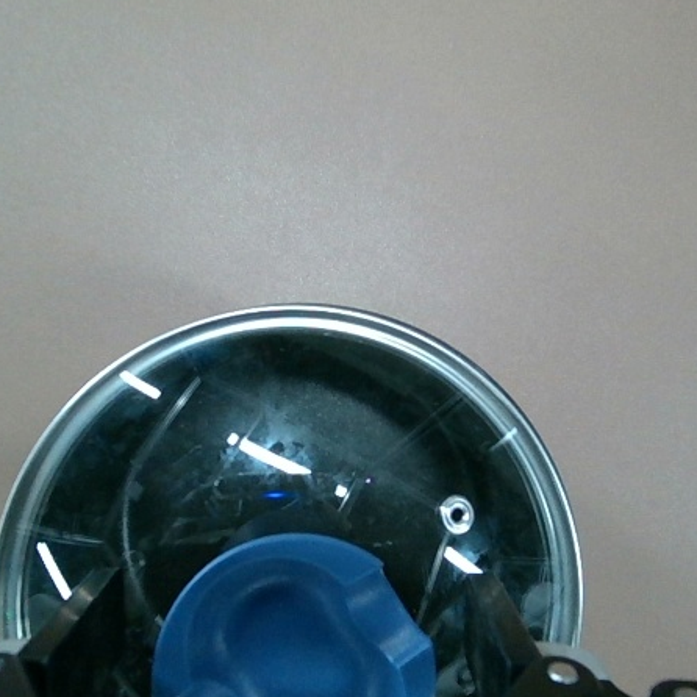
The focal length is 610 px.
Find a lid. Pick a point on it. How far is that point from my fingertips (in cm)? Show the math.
Where the fingertips would meet: at (296, 585), depth ≈ 16.4 cm
Lid: at (286, 419), depth ≈ 20.3 cm
Ahead = object depth − fingertip depth = 20.3 − 16.4 = 3.9 cm
Right of the fingertips ≈ -0.6 cm
Down from the fingertips ≈ -4.1 cm
Total distance = √(ahead² + right² + down²) = √(3.9² + (-0.6)² + (-4.1)²) = 5.7 cm
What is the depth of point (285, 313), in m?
0.182
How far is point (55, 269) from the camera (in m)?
0.256
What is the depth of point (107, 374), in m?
0.176
